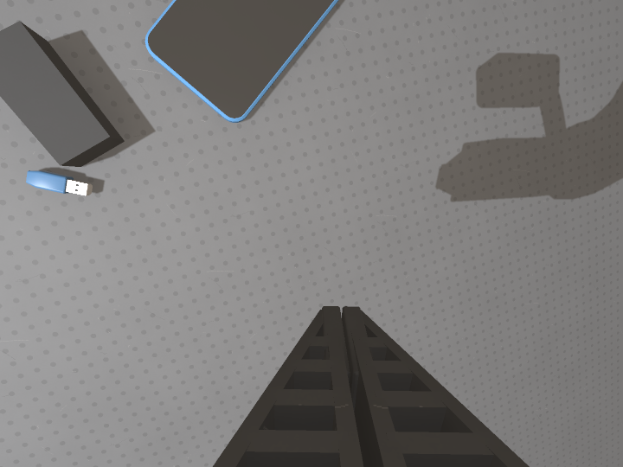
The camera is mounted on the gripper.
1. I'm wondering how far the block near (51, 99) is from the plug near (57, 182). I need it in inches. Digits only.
2.0
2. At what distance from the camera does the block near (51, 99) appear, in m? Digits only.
0.168
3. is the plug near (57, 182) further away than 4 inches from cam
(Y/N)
Y.
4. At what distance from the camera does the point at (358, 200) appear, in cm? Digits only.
25.2
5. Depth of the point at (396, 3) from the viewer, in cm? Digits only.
22.9
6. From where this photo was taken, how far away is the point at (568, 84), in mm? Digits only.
283
